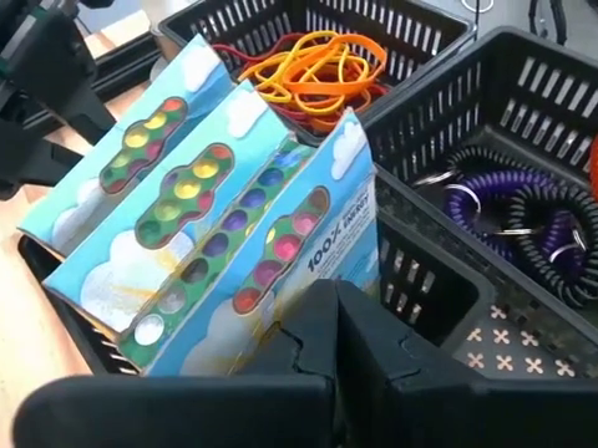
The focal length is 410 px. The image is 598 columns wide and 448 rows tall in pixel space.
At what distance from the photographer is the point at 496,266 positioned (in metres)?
0.137

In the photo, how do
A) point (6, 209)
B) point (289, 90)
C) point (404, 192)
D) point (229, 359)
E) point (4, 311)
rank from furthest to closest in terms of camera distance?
point (6, 209) > point (4, 311) > point (289, 90) > point (404, 192) > point (229, 359)

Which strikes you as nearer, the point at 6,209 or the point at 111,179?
the point at 111,179

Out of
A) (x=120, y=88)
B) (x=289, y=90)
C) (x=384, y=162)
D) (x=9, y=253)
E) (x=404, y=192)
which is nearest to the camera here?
(x=404, y=192)

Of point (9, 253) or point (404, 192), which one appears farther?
point (9, 253)

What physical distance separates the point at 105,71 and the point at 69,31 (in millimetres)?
458

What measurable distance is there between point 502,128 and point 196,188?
0.633 feet

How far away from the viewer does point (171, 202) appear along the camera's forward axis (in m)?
0.092

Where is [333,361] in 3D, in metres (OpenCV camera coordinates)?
(0.005, 0.022, 0.064)

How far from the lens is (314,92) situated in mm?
232

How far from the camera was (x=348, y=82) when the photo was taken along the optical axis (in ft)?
0.746

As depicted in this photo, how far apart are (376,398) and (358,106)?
19.9 cm

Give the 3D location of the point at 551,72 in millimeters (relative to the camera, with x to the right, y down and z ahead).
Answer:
(120, -72, 190)

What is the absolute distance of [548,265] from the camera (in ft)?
0.541

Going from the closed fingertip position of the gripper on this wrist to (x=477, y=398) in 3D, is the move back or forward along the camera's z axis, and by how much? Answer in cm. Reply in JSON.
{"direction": "back", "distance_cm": 7.3}

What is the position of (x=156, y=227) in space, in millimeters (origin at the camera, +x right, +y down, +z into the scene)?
(-32, 1, 91)

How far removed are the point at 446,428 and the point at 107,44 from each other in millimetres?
711

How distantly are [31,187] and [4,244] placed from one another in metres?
0.078

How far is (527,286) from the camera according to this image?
0.432 feet

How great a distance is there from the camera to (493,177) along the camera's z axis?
7.45 inches

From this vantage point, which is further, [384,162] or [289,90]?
[289,90]

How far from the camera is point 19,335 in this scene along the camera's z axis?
36.0 cm

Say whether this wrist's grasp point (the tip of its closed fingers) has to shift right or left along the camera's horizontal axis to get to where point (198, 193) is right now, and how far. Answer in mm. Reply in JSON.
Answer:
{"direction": "left", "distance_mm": 34}

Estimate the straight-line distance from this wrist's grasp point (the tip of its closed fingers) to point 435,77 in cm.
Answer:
12.8

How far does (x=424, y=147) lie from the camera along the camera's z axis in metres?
0.206

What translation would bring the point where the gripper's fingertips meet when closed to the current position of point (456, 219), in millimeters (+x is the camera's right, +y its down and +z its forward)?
(63, -21, 80)
